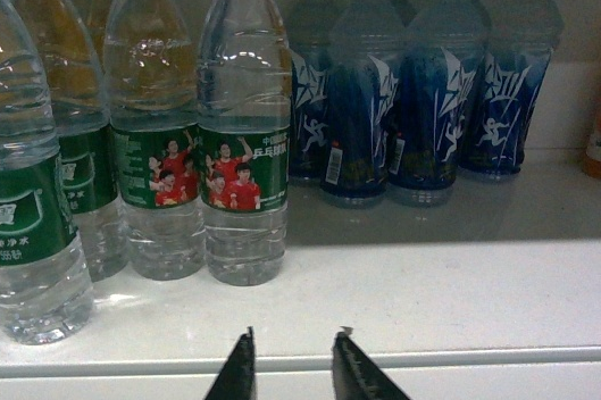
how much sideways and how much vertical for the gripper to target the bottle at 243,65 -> Left by 14 mm, up by 26 mm.
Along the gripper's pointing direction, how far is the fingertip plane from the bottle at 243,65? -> About 216 mm.
